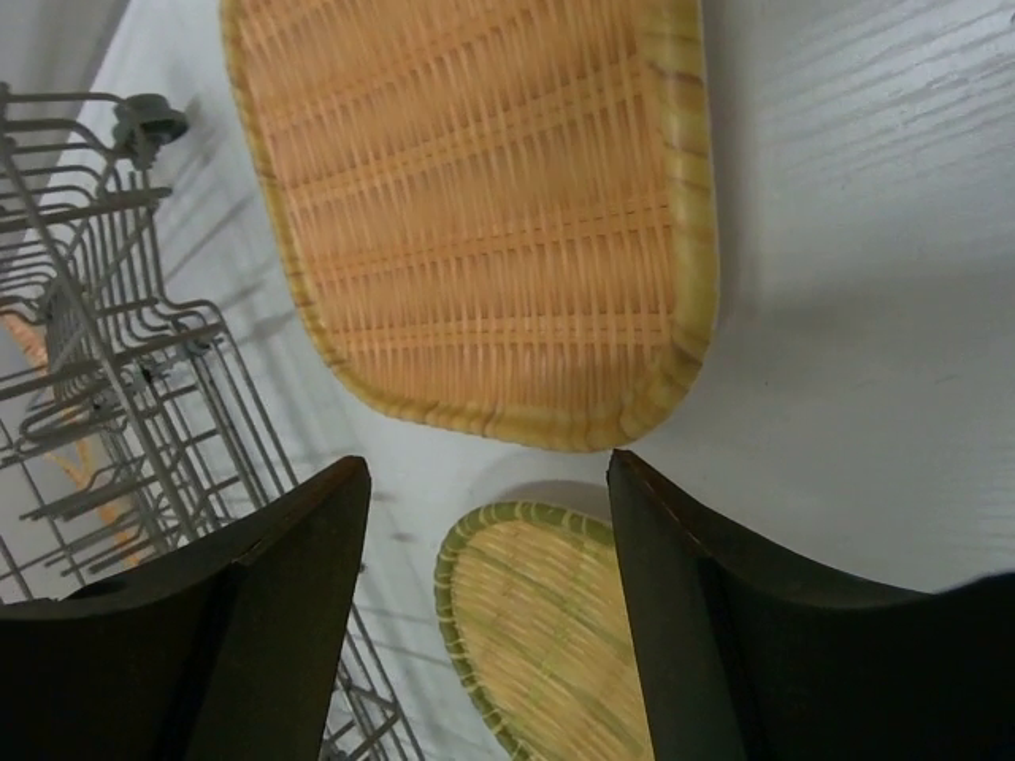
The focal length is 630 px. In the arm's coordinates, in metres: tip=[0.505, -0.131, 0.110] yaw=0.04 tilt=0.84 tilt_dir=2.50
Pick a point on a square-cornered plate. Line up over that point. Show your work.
Square-cornered plate: pixel (478, 208)
Spot straight below the gripper: (610, 397)
Gap right in the picture: about -0.057 m
Gap up in the picture: about 0.050 m
Picture right, in the arm's axes = (cos(yaw), sin(yaw)) = (cos(0.04), sin(0.04)) = (0.999, 0.040)
Picture up, in the arm's axes = (-sin(yaw), cos(yaw)) = (-0.040, 0.999)
Move = gap right * picture right + gap up * picture up = -0.057 * (0.999, 0.040) + 0.050 * (-0.040, 0.999) = (-0.059, 0.048) m
Goal = tip + move = (0.505, -0.131) + (-0.059, 0.048) = (0.446, -0.083) m
Distance to move = sqrt((-0.059)^2 + 0.048^2) = 0.076 m
Lined up already (within 0.02 m)? 0.076 >= 0.02, so no
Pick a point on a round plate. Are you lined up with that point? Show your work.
Round plate: pixel (547, 636)
Spot straight below the gripper: (610, 397)
Gap right in the picture: about -0.036 m
Gap up in the picture: about -0.127 m
Picture right, in the arm's axes = (cos(yaw), sin(yaw)) = (cos(0.04), sin(0.04)) = (0.999, 0.040)
Picture up, in the arm's axes = (-sin(yaw), cos(yaw)) = (-0.040, 0.999)
Move = gap right * picture right + gap up * picture up = -0.036 * (0.999, 0.040) + (-0.127) * (-0.040, 0.999) = (-0.031, -0.128) m
Goal = tip + move = (0.505, -0.131) + (-0.031, -0.128) = (0.474, -0.259) m
Distance to move = sqrt((-0.031)^2 + (-0.128)^2) = 0.132 m
Lined up (within 0.02 m)? 0.132 >= 0.02, so no
